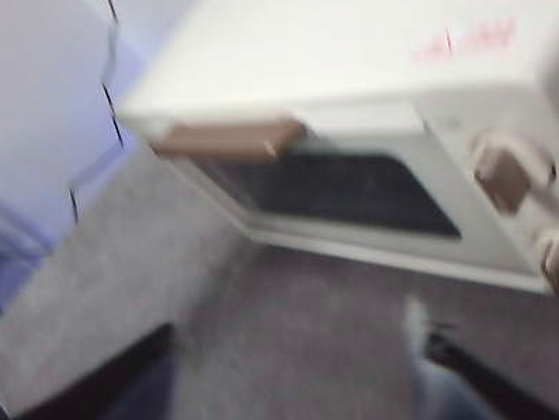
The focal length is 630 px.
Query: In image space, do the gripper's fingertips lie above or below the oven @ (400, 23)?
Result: In the photo, the gripper's fingertips are below the oven @ (400, 23).
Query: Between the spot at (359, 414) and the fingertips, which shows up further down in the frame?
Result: The spot at (359, 414) is further down in the frame.
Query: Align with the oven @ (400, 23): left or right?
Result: The oven @ (400, 23)? right.
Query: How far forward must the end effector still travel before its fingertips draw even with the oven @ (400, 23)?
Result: 8.3 inches.
